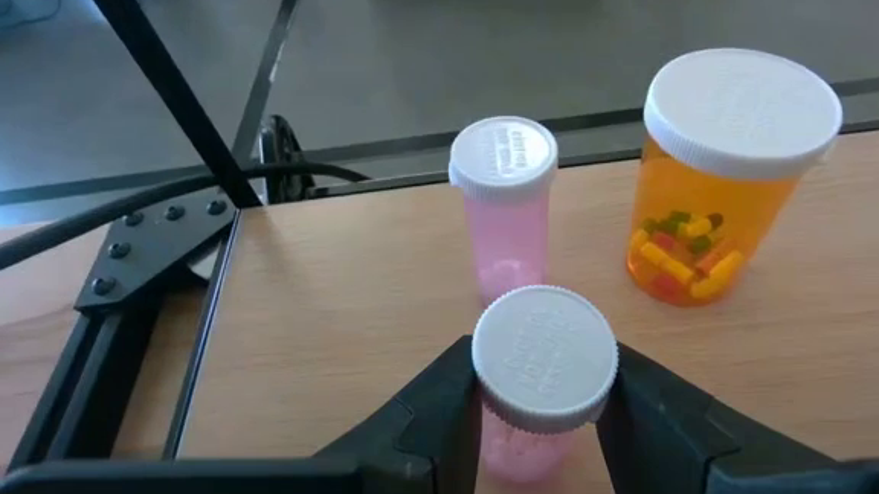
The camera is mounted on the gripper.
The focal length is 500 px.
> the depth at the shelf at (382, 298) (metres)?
0.175 metres.
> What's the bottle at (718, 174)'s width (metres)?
0.044 metres.
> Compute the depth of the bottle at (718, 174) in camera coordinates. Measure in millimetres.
114 millimetres.
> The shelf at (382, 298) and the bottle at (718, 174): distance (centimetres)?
11.5 centimetres.
